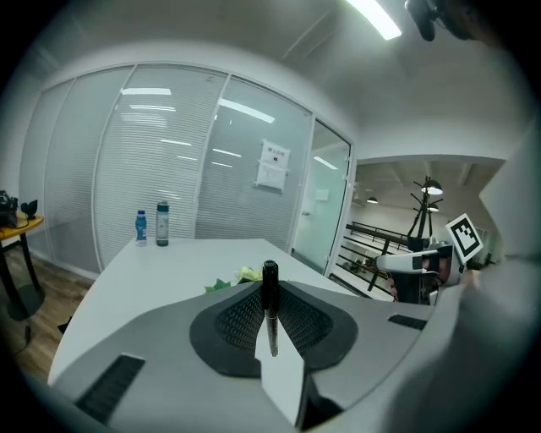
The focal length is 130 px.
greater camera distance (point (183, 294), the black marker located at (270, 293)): point (183, 294)
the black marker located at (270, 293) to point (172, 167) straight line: 49.8 inches
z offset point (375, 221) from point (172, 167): 79.1 inches
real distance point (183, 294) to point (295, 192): 54.8 inches
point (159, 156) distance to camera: 32.7 inches
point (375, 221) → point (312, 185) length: 87.8 inches
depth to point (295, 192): 58.0 inches
